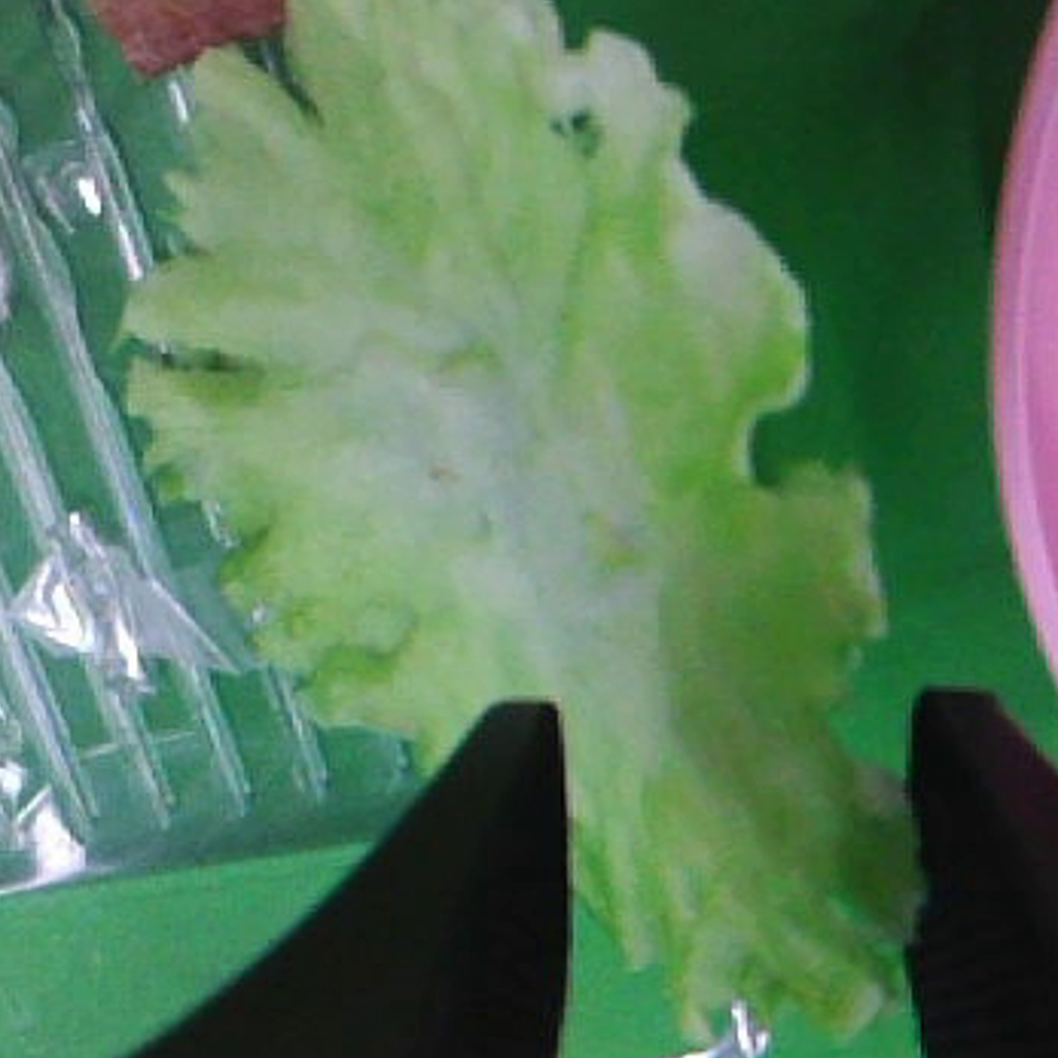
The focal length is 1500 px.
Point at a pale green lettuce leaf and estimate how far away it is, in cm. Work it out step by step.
Pixel: (477, 346)
Endpoints: (300, 98), (868, 1015)
Span in pixels = sqrt((868 - 300)**2 + (1015 - 98)**2) = 1079 px
True span ~ 10.5 cm
Depth = focal length * true span / span in pixels = 1500 * 10.5 / 1079 = 14.6 cm
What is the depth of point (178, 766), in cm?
20.3
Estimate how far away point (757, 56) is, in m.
0.169
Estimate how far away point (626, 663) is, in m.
0.132
